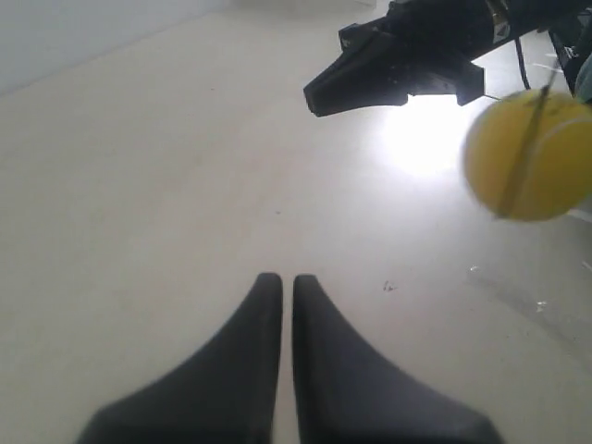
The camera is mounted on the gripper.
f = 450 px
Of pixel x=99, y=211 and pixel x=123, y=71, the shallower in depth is pixel x=99, y=211.
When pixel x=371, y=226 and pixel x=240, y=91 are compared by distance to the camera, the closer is pixel x=371, y=226.
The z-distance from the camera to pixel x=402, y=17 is 280mm.
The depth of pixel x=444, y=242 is 447mm.
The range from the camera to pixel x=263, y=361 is 74mm.
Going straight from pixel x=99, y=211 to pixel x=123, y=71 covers 300mm.
